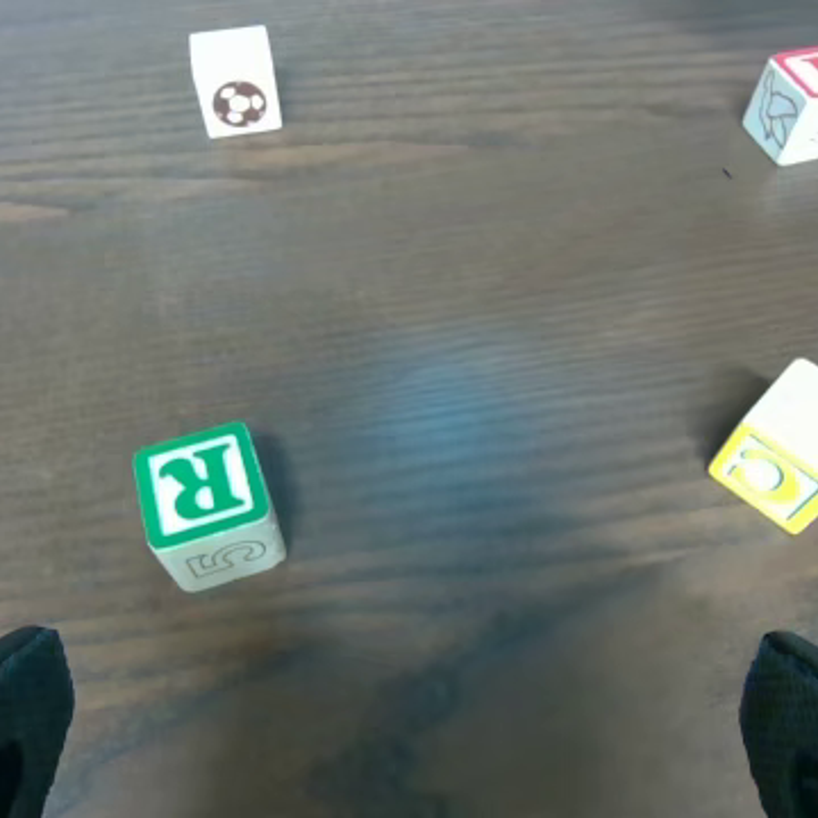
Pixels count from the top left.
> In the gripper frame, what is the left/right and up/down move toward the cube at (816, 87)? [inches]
6.1 to the right / 2.4 up
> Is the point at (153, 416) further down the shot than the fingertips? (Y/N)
N
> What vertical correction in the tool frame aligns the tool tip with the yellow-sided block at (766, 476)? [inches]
1.3 down
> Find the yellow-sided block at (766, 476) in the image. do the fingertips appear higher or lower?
lower
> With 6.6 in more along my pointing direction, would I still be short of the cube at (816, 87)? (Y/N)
Y
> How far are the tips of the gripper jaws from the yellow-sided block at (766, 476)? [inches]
5.7
